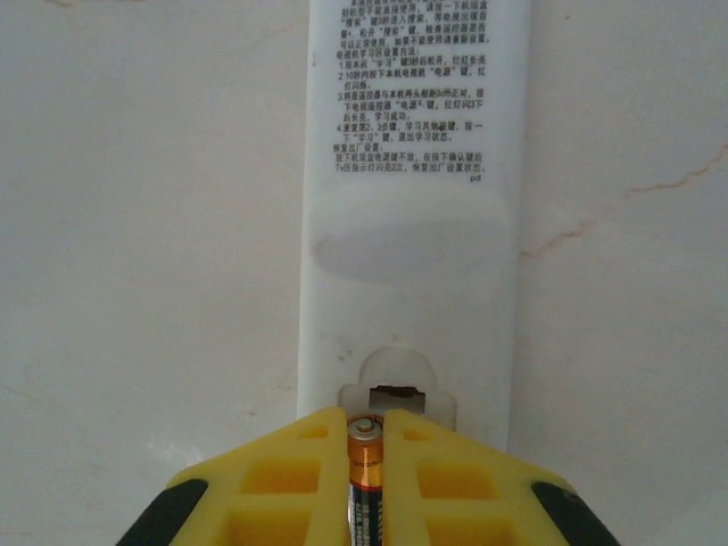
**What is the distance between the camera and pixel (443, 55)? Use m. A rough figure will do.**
0.09 m

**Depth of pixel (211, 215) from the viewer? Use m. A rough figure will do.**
0.12 m

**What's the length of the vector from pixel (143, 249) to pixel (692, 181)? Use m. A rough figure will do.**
0.14 m

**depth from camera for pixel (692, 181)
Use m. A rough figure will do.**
0.10 m

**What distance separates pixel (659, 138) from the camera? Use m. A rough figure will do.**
0.10 m

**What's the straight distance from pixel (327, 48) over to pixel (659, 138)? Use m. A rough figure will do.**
0.08 m

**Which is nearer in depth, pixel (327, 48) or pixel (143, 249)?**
pixel (327, 48)

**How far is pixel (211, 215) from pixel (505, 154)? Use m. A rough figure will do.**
0.08 m

